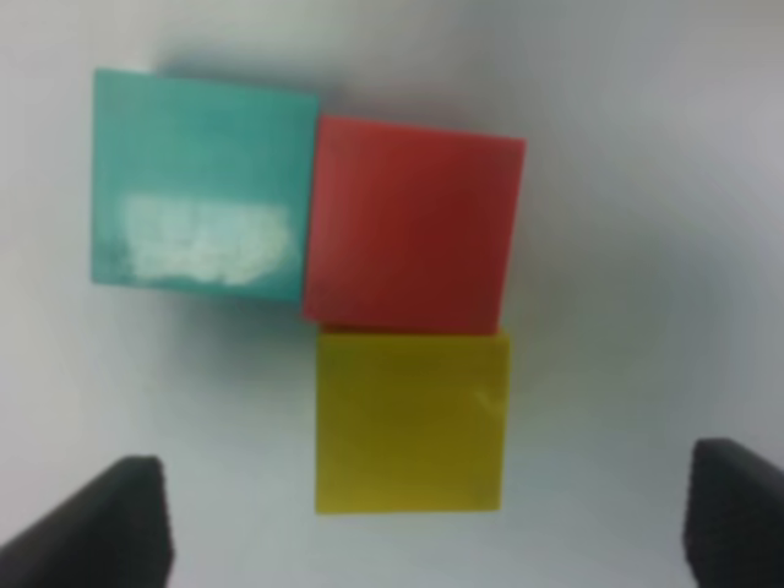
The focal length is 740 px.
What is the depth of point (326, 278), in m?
0.15
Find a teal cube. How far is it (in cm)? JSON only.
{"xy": [197, 183], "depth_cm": 14.3}
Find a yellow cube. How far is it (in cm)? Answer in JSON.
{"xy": [410, 423], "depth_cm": 15.6}
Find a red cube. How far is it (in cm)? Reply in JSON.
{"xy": [415, 226], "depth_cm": 14.7}
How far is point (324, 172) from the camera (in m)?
0.14
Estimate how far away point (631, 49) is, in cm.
18.0
